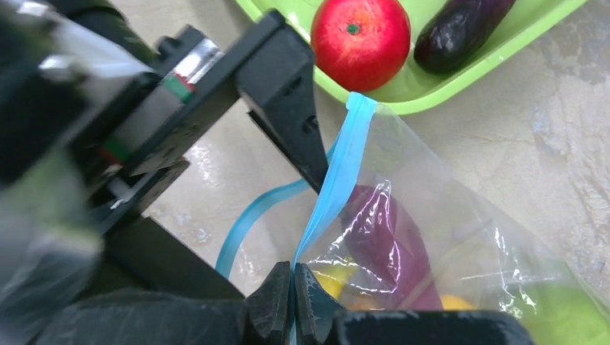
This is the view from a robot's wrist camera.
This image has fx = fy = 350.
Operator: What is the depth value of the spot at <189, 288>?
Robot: About 152mm.
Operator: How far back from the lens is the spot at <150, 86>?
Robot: Its depth is about 92mm.
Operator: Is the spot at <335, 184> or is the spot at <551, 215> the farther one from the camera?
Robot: I think the spot at <551, 215>.
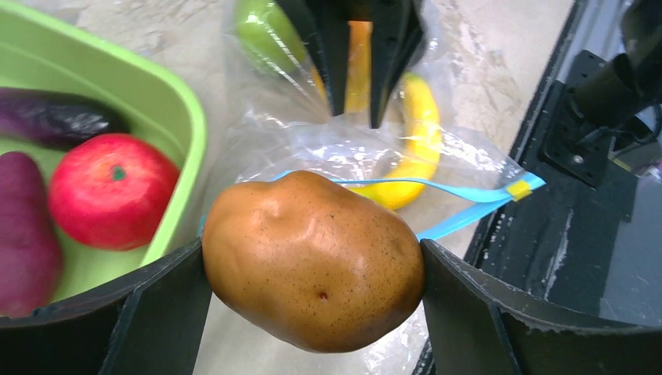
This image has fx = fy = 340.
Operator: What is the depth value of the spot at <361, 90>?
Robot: About 306mm.
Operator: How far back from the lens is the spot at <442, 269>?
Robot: Its depth is about 113mm.
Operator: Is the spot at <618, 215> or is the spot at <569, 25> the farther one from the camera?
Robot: I think the spot at <569, 25>.
